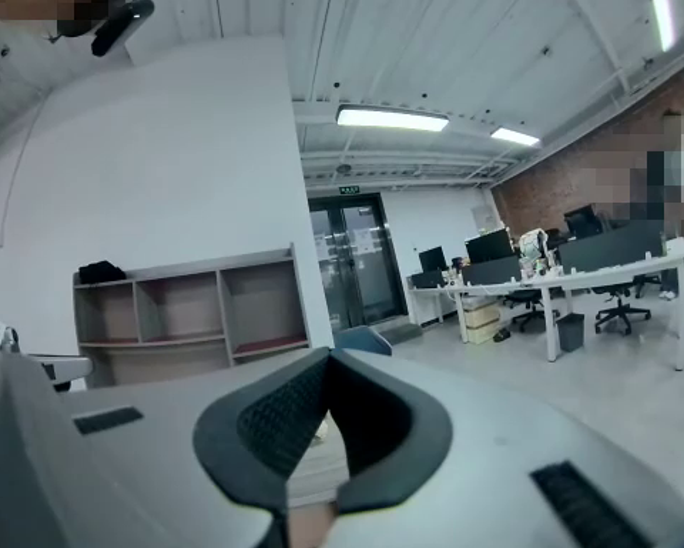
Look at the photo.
### For this photo, is the surface at (x=359, y=130) or the surface at (x=522, y=314) closer to the camera?
The surface at (x=359, y=130).

### Which is at less depth: the surface at (x=499, y=278) or the surface at (x=446, y=253)?
The surface at (x=499, y=278).

### The surface at (x=334, y=240) and the surface at (x=475, y=177): distance? Use metres.
3.46 meters.

### Which object has the greater depth, the surface at (x=258, y=234) or the surface at (x=475, y=177)?
The surface at (x=475, y=177).

